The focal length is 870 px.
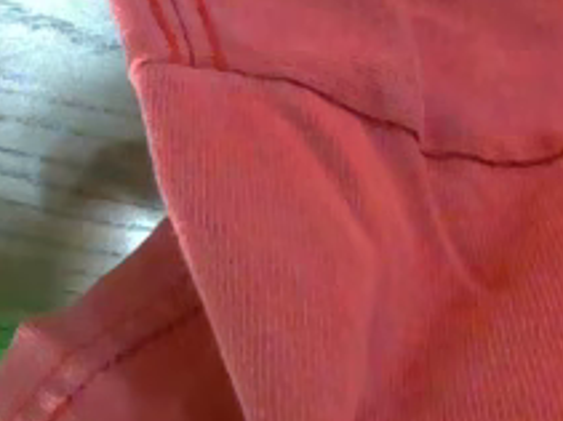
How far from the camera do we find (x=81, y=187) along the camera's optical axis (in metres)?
0.182

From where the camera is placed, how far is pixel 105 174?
7.13 inches

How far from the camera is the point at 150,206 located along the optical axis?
18.5 centimetres

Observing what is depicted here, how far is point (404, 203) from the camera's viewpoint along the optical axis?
0.548ft

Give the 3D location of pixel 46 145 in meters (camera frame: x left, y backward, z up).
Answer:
(0.046, -0.177, 0.012)

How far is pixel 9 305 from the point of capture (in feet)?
0.636

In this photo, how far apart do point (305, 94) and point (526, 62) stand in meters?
0.045

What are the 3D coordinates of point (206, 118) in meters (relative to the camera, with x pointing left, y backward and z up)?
(0.013, -0.155, 0.015)

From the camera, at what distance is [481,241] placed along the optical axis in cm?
16.9

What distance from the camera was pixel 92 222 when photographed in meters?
0.186

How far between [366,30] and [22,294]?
0.305 ft

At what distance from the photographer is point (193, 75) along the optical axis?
0.160 metres

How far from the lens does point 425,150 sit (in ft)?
0.567

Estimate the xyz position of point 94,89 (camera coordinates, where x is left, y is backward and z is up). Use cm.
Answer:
(3.5, -17.3, 2.3)
